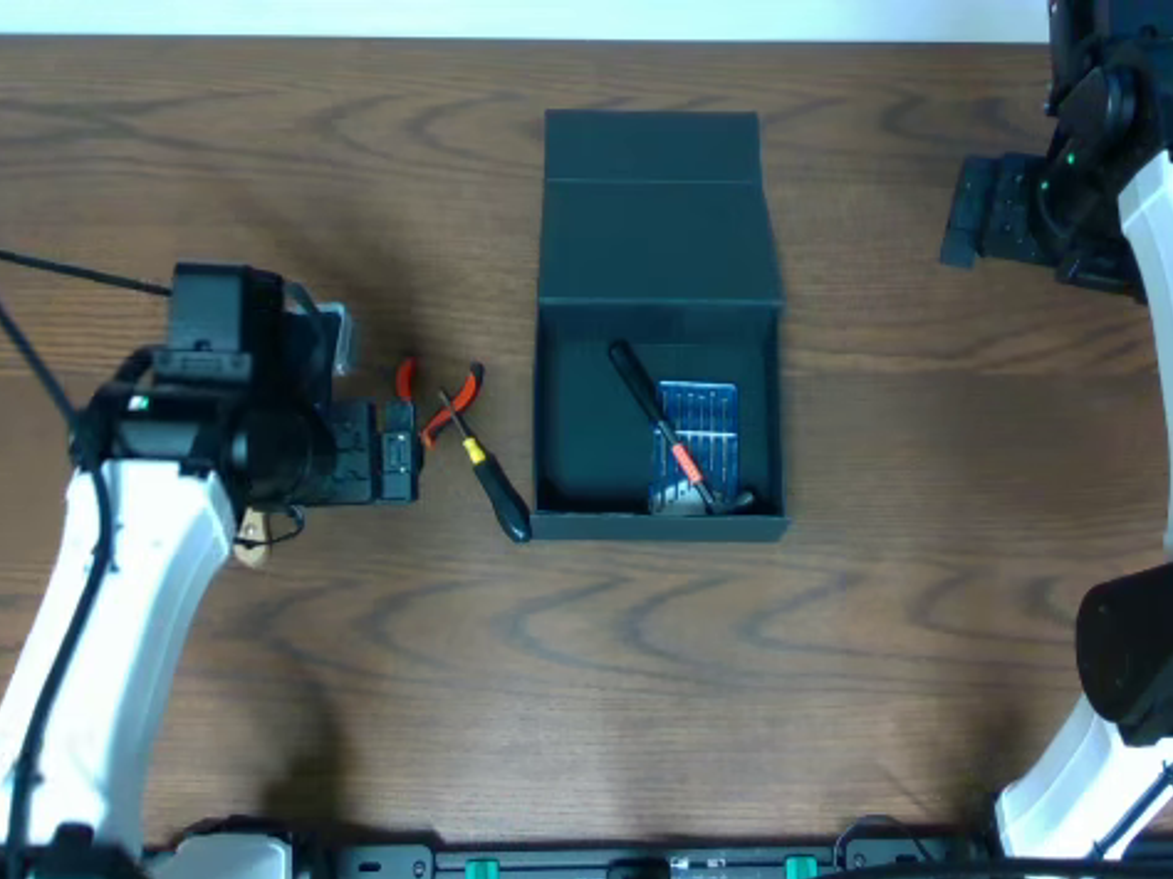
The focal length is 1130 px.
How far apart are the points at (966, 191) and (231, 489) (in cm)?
47.3
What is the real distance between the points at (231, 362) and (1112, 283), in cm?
50.7
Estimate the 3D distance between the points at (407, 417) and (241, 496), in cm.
18.1
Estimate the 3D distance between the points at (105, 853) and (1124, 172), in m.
0.508
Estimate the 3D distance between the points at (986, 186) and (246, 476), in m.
0.475
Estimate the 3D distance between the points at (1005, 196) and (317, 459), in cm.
44.5
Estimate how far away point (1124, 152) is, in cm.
51.7
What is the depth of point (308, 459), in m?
0.672
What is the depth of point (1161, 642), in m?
0.468
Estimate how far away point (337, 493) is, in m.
0.707
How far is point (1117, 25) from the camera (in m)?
0.561
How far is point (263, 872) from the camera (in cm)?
64.7
